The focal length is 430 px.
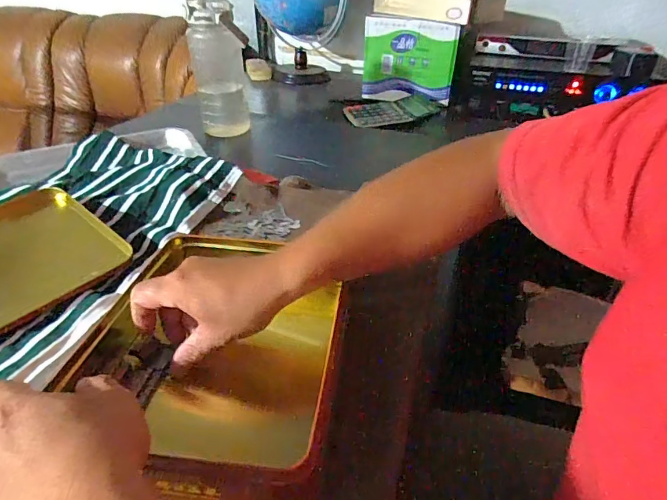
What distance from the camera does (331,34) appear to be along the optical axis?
1.301 m

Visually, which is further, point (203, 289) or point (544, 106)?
point (544, 106)

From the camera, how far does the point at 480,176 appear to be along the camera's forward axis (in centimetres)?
38.8

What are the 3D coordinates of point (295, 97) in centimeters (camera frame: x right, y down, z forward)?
(-11.4, -45.6, 127.3)

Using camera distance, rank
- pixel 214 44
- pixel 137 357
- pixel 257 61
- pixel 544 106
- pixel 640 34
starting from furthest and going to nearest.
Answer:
pixel 257 61 > pixel 640 34 > pixel 544 106 > pixel 214 44 > pixel 137 357

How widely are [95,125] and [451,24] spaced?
4.451ft

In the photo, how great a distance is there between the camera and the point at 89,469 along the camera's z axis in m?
0.217

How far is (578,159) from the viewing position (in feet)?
1.000

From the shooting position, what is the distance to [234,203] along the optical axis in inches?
24.56

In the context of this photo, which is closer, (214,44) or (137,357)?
(137,357)

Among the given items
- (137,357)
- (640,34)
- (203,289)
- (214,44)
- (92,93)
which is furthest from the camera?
(92,93)

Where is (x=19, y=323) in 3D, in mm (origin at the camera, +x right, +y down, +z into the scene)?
(-315, 73, 437)

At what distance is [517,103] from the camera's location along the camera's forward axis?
38.53 inches

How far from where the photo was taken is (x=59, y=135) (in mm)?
1611

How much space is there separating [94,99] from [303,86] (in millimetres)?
861

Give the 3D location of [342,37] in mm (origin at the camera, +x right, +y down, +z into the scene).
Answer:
(29, -665, 1330)

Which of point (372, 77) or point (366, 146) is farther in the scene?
point (372, 77)

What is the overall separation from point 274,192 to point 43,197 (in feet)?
1.009

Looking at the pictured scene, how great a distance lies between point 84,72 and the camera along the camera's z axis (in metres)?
1.556

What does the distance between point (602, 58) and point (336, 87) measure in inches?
27.71

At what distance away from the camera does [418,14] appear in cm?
103.2

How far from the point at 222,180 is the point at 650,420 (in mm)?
575

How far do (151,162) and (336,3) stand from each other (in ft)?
2.613
